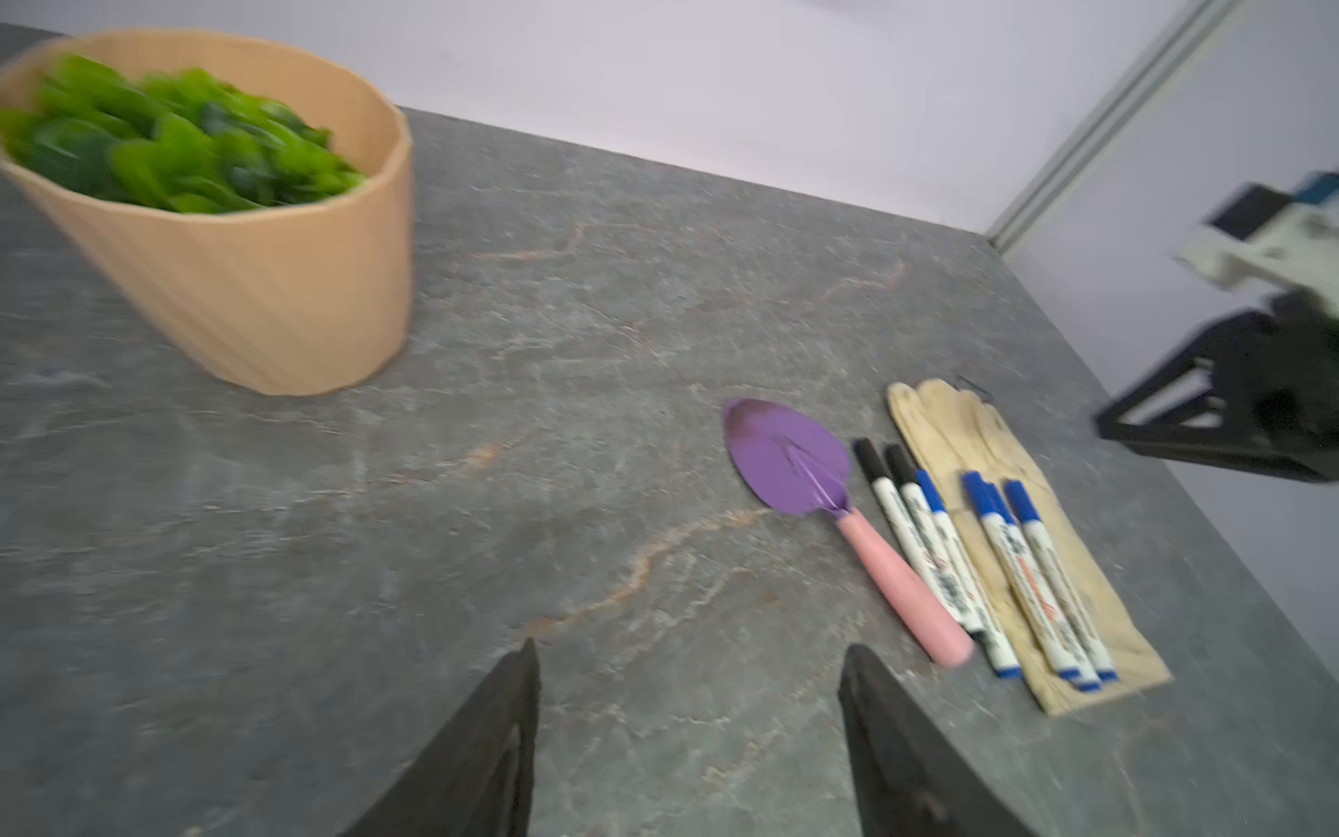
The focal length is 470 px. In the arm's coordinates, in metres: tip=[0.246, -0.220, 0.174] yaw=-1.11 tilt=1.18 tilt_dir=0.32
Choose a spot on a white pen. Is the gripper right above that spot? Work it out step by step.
White pen: pixel (1043, 547)
Where the gripper would land: (562, 764)
Gap right in the image ≈ 0.340 m
Gap up in the image ≈ 0.129 m
Image right, in the arm's axes = (cos(yaw), sin(yaw)) = (cos(-1.11), sin(-1.11)) = (0.445, -0.896)
Image up, in the arm's axes = (-sin(yaw), cos(yaw)) = (0.896, 0.445)
Move = gap right × image right + gap up × image up = 0.340 × (0.445, -0.896) + 0.129 × (0.896, 0.445) = (0.267, -0.247) m
Target = tip + move = (0.246, -0.220) + (0.267, -0.247) = (0.513, -0.467) m
Length of the move = √(0.267² + (-0.247)²) = 0.364 m
Lined up (within 0.02 m)? 0.364 ≥ 0.02, so no
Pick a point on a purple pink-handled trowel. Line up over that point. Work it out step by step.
Purple pink-handled trowel: pixel (792, 463)
Where the gripper would land: (562, 764)
Gap right in the image ≈ 0.126 m
Gap up in the image ≈ 0.155 m
Image right, in the arm's axes = (cos(yaw), sin(yaw)) = (cos(-1.11), sin(-1.11)) = (0.445, -0.896)
Image up, in the arm's axes = (-sin(yaw), cos(yaw)) = (0.896, 0.445)
Move = gap right × image right + gap up × image up = 0.126 × (0.445, -0.896) + 0.155 × (0.896, 0.445) = (0.195, -0.044) m
Target = tip + move = (0.246, -0.220) + (0.195, -0.044) = (0.441, -0.264) m
Length of the move = √(0.195² + (-0.044)²) = 0.200 m
Already lined up (within 0.02 m)? 0.200 ≥ 0.02, so no
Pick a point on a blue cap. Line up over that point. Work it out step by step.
Blue cap: pixel (1015, 492)
Where the gripper would land: (562, 764)
Gap right in the image ≈ 0.335 m
Gap up in the image ≈ 0.172 m
Image right, in the arm's axes = (cos(yaw), sin(yaw)) = (cos(-1.11), sin(-1.11)) = (0.445, -0.896)
Image up, in the arm's axes = (-sin(yaw), cos(yaw)) = (0.896, 0.445)
Move = gap right × image right + gap up × image up = 0.335 × (0.445, -0.896) + 0.172 × (0.896, 0.445) = (0.303, -0.224) m
Target = tip + move = (0.246, -0.220) + (0.303, -0.224) = (0.549, -0.444) m
Length of the move = √(0.303² + (-0.224)²) = 0.377 m
Already lined up (within 0.02 m)? 0.377 ≥ 0.02, so no
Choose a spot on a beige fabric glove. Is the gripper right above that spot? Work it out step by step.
Beige fabric glove: pixel (955, 431)
Where the gripper would land: (562, 764)
Gap right in the image ≈ 0.301 m
Gap up in the image ≈ 0.224 m
Image right, in the arm's axes = (cos(yaw), sin(yaw)) = (cos(-1.11), sin(-1.11)) = (0.445, -0.896)
Image up, in the arm's axes = (-sin(yaw), cos(yaw)) = (0.896, 0.445)
Move = gap right × image right + gap up × image up = 0.301 × (0.445, -0.896) + 0.224 × (0.896, 0.445) = (0.335, -0.170) m
Target = tip + move = (0.246, -0.220) + (0.335, -0.170) = (0.581, -0.390) m
Length of the move = √(0.335² + (-0.170)²) = 0.376 m
Lined up (within 0.02 m)? 0.376 ≥ 0.02, so no
